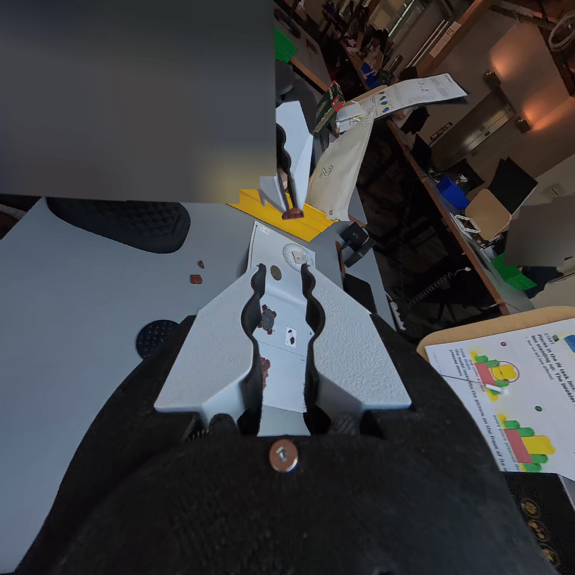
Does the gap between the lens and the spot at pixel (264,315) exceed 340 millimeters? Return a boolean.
True

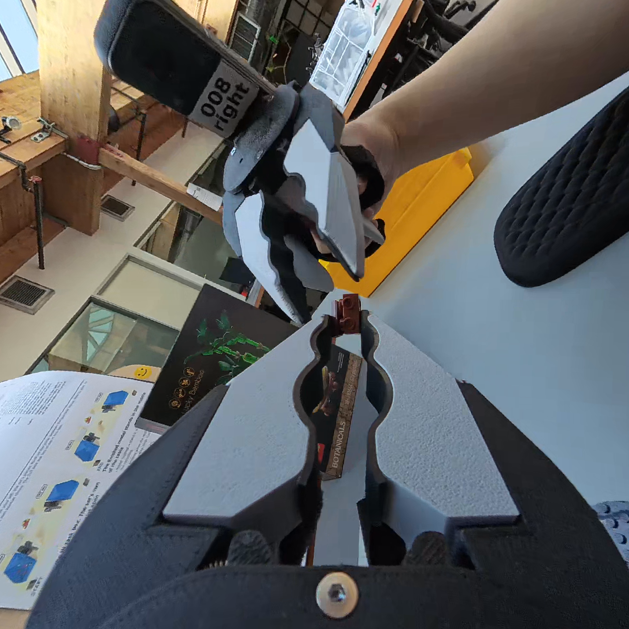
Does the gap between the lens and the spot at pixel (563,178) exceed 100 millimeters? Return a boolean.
True

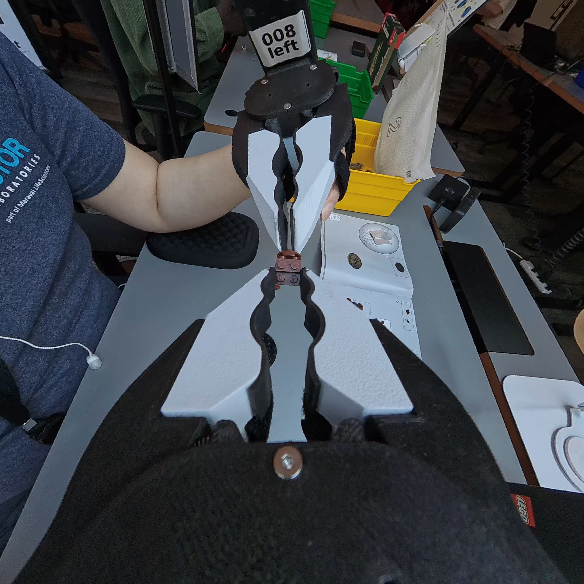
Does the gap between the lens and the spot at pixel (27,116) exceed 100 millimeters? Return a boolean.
True

